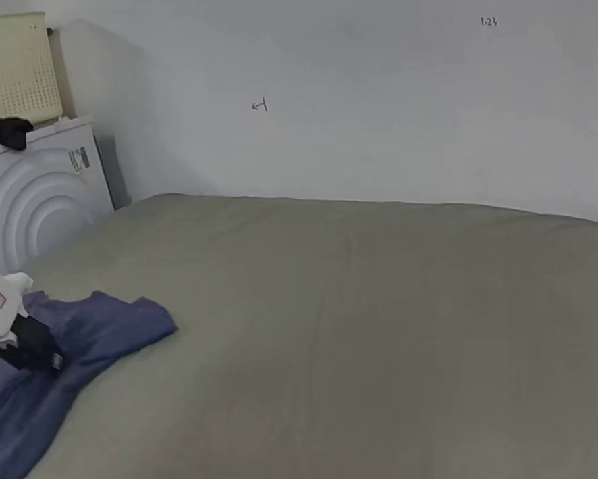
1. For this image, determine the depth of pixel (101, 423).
328 mm
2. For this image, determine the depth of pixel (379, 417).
324 mm
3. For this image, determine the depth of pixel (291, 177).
1145 mm
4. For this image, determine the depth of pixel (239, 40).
1038 mm
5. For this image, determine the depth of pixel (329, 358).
408 mm
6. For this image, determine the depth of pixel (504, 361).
375 mm
